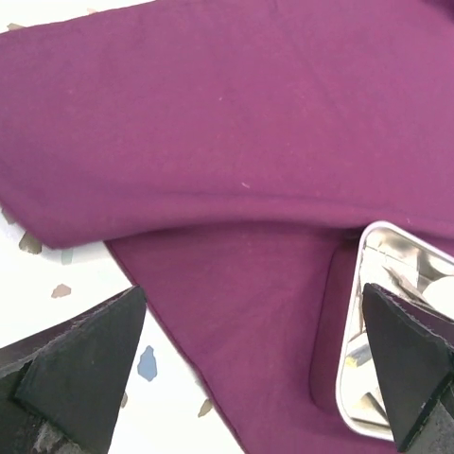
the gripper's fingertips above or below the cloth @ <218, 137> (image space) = below
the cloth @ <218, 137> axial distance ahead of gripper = 17 centimeters
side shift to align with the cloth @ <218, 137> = 4 centimeters left
